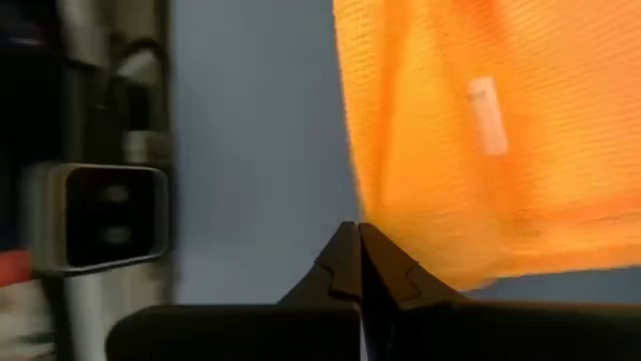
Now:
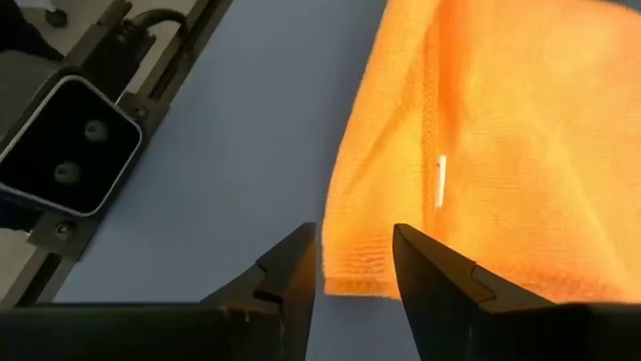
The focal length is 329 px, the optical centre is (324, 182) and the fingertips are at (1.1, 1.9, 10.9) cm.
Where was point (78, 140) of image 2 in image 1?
[106, 207]
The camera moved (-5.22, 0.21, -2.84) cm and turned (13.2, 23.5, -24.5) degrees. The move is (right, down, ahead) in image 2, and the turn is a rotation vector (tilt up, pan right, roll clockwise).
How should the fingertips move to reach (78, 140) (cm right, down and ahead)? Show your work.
Match in image 1: (106, 207)
Lens distortion: small
Corrected for the turn = (106, 207) rotated by (-13.2, -23.5, 24.5) degrees = (-188, 133)
Shift in x = -188 − 78 = -266 px
Pixels from centre = -188 − 324 = -512 px
Depth = (focal length × move right − pixels from centre × move ahead) ÷ shift = (329 × (-5.22) − (-512) × (-2.84)) ÷ (-266) = (-1717.38 − 1454.08) ÷ (-266) = -3171.46 ÷ (-266) = 11.9 cm
Right of the camera = (x − centre x) × depth ÷ focal length = (78 − 324) × 11.9 ÷ 329 = -8.9 cm
Down from the camera = (y − centre y) × depth ÷ focal length = (140 − 182) × 11.9 ÷ 329 = -1.5 cm
Offset = (right, down, depth) − fingertips = (-8.9, -1.5, 11.9) − (1.1, 1.9, 10.9) = (-10.0, -3.4, 1.0) cm
If I closed now, would that point be between the fingertips? no
